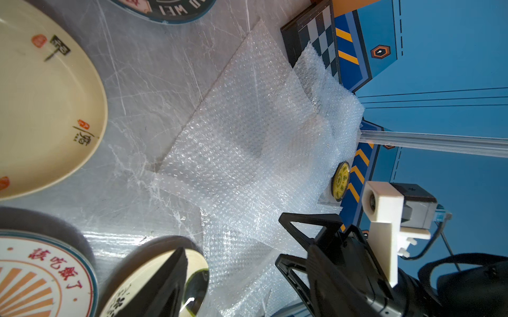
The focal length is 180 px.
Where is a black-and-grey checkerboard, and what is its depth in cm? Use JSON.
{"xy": [313, 27], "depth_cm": 36.6}
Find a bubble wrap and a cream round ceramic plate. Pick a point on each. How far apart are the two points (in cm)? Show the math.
Bubble wrap: at (263, 143), depth: about 36.9 cm
Cream round ceramic plate: at (53, 103), depth: about 16.3 cm
Gap across the image: about 21.2 cm
Depth gap = 36.9 - 16.3 = 20.6 cm
Straight-line distance = sqrt(gap across the image^2 + depth gap^2) = sqrt(21.2^2 + 20.6^2) = 29.6 cm
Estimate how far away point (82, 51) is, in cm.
16.0
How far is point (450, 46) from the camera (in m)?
0.397
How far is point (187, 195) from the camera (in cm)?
27.0
